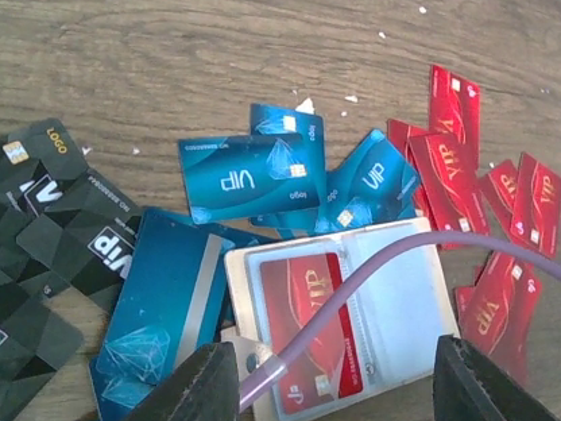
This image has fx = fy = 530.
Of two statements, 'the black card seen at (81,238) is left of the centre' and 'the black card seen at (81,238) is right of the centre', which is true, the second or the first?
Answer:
the first
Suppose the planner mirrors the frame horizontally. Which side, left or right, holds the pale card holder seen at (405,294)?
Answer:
left
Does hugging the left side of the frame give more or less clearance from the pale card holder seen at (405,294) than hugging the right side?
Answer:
more
